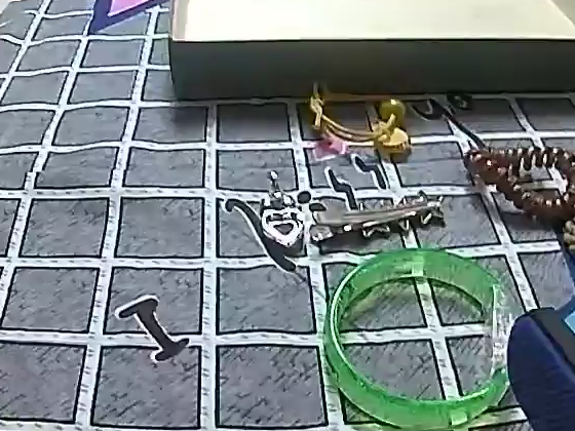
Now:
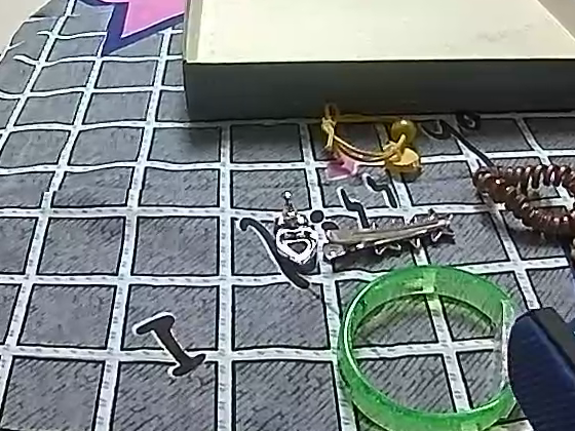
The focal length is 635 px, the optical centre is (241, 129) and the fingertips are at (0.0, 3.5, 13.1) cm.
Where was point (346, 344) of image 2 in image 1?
[333, 329]
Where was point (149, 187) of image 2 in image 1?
[133, 167]
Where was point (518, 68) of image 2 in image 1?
[510, 48]
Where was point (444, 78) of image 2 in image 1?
[435, 57]
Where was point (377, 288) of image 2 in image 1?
[365, 271]
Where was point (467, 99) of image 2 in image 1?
[459, 79]
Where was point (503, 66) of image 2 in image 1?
[496, 46]
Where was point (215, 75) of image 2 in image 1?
[201, 53]
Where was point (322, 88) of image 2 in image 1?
[311, 67]
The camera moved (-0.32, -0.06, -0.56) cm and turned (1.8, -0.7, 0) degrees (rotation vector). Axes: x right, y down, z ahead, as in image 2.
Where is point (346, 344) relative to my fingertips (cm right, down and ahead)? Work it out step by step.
Match in image 1: (333, 329)
Lens distortion: too large to triangulate
Depth by eye ≈ 22.0 cm
Right of the camera ≈ 3.9 cm
Down from the camera ≈ 7.8 cm
From the fingertips = (right, down, depth) - fingertips = (3.9, 7.8, 22.0) - (0.0, 3.5, 13.1) = (3.9, 4.3, 8.9) cm
Would closing now pinch that exact spot? no
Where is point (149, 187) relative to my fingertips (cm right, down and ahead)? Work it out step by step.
Match in image 1: (133, 167)
Lens distortion: small
Without the rotation = (133, 167) rotated by (-1.8, 0.7, 0) degrees = (141, 187)
Disparity in x = 141 - 149 = -8 px, too small to triangulate
Depth by eye ≈ 30.6 cm
Right of the camera = (x - centre x) × depth / focal length = (149 - 241) × 30.6 / 635 = -4.4 cm
Down from the camera = (y - centre y) × depth / focal length = (187 - 129) × 30.6 / 635 = 2.8 cm
From the fingertips = (right, down, depth) - fingertips = (-4.4, 2.8, 30.6) - (0.0, 3.5, 13.1) = (-4.4, -0.7, 17.5) cm
Would closing now pinch that exact spot? no
